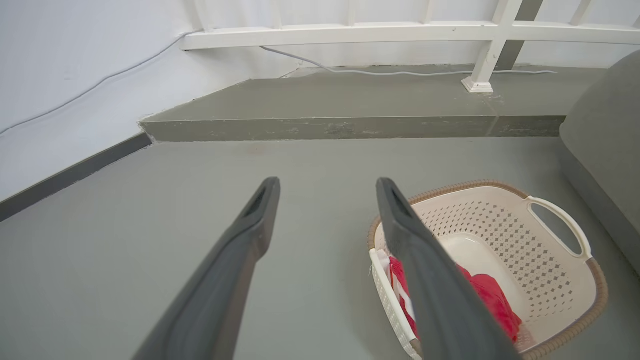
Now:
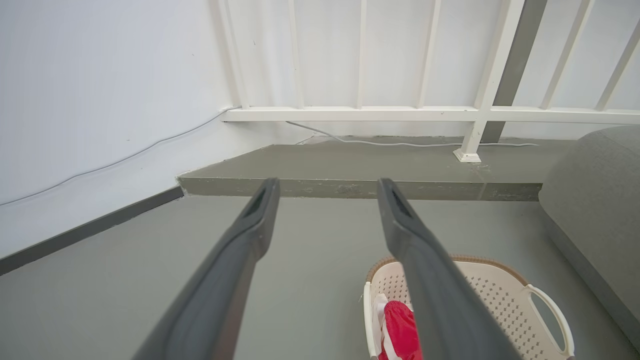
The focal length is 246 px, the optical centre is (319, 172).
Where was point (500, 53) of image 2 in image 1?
out of view
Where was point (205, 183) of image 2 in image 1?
[174, 128]
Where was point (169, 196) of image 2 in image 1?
[135, 144]
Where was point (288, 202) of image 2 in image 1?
[272, 146]
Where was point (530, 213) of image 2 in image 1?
[543, 150]
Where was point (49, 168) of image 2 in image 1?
out of view
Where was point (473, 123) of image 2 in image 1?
[489, 43]
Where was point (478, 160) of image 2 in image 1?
[490, 90]
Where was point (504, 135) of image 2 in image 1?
[518, 61]
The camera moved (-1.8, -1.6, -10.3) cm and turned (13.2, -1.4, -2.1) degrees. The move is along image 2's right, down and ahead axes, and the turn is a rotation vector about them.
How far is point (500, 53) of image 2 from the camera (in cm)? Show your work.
Same point in image 1: out of view, so can't triangulate
Estimated depth: about 68.2 cm
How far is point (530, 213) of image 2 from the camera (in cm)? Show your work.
Same point in image 1: (543, 150)
Lens distortion: too large to triangulate
Estimated depth: about 73.9 cm
